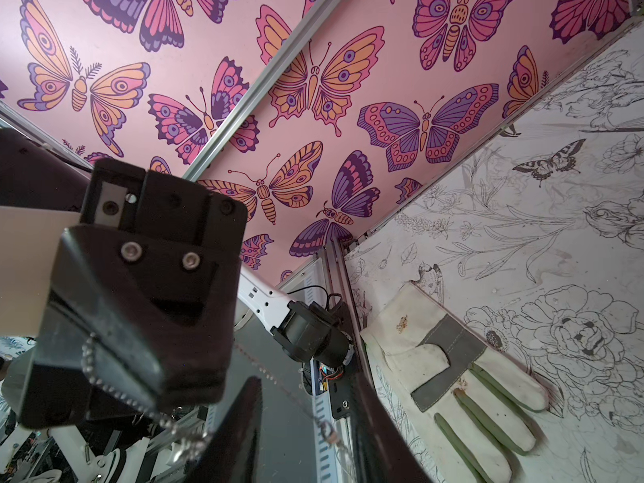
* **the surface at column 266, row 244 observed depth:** 30 inches
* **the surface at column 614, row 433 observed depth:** 11 inches
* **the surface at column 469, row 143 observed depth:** 26 inches
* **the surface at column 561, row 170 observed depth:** 17 inches
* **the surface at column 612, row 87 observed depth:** 18 inches
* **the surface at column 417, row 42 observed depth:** 21 inches
